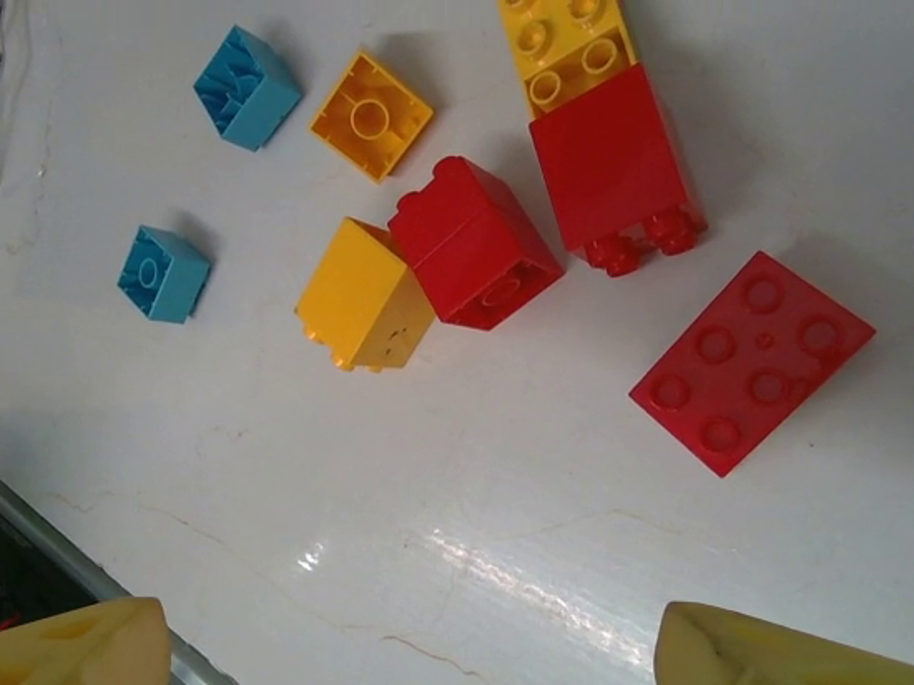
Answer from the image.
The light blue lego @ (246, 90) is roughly thirty-seven millimetres across.
